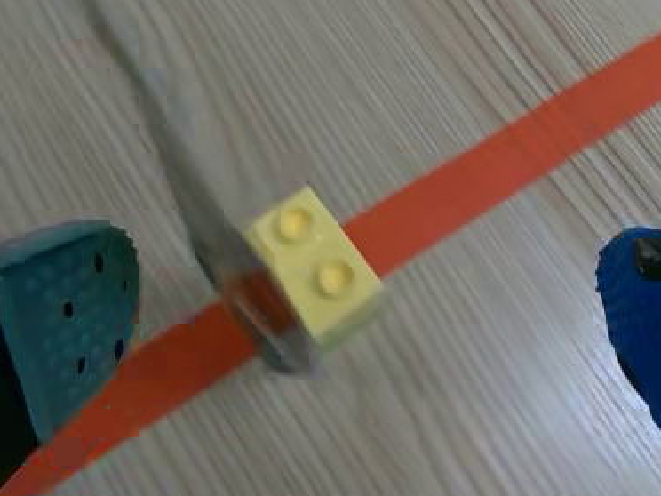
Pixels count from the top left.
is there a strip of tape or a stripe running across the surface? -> yes, there is
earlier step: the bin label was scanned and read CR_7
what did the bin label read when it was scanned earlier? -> the bin label read CR_7.
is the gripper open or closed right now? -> the gripper is open.
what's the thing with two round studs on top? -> a toy building brick
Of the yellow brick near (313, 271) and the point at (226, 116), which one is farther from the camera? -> The point at (226, 116).
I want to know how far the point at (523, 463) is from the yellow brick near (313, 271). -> 8.4 cm.
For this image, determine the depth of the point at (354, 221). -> 21.4 cm.
